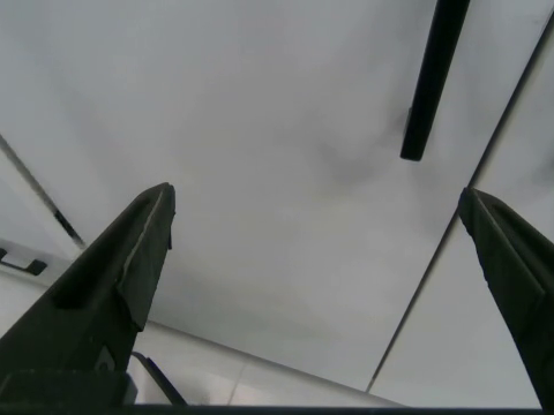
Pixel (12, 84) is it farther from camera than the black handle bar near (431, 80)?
Yes.
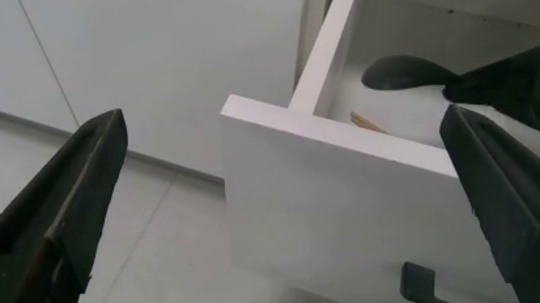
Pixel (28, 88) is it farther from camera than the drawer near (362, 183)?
Yes.
